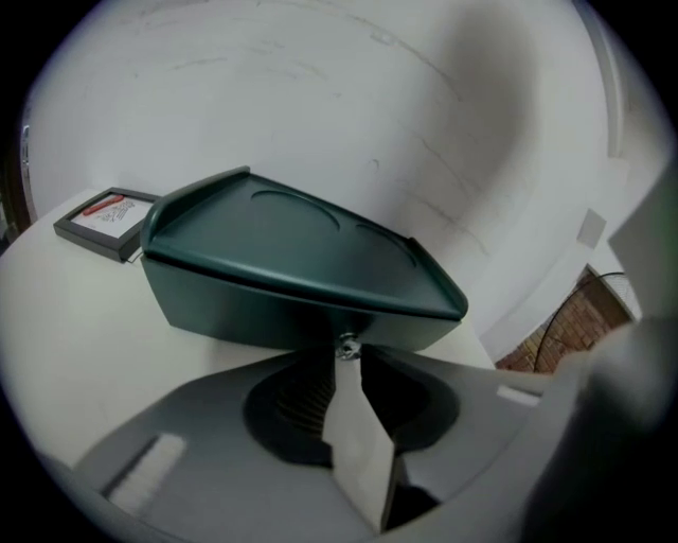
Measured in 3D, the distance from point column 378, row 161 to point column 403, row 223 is 9.3 centimeters.
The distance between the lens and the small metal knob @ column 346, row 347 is 10.4 centimeters.
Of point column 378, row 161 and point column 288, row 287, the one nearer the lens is point column 288, row 287.
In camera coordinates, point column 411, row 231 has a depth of 22.9 centimeters.
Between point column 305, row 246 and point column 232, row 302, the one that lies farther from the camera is point column 305, row 246.
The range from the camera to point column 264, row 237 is 9.9 centimeters.
